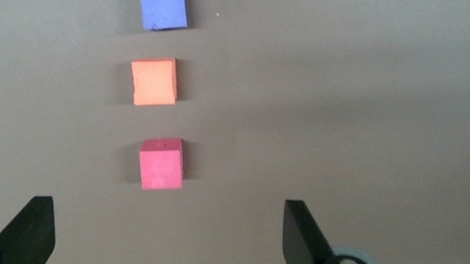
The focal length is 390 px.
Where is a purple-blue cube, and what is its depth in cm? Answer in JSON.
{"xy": [163, 2], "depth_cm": 54.6}
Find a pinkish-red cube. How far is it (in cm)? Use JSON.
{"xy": [161, 155], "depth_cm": 57.1}
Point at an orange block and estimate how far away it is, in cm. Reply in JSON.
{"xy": [154, 75], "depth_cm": 55.8}
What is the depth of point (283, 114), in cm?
62.5
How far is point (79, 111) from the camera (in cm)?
62.3
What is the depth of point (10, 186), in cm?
63.6
